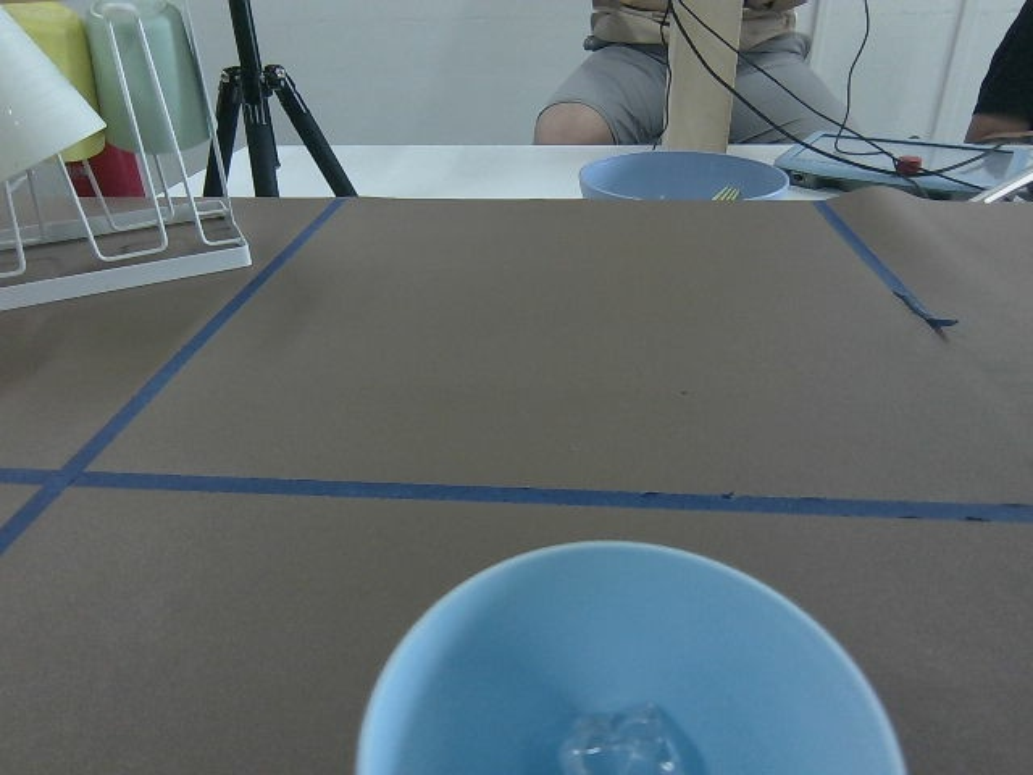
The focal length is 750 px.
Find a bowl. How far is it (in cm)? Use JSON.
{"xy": [565, 633], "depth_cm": 14.5}
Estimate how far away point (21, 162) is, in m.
0.413
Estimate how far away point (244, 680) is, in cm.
22.0
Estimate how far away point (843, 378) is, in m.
0.367
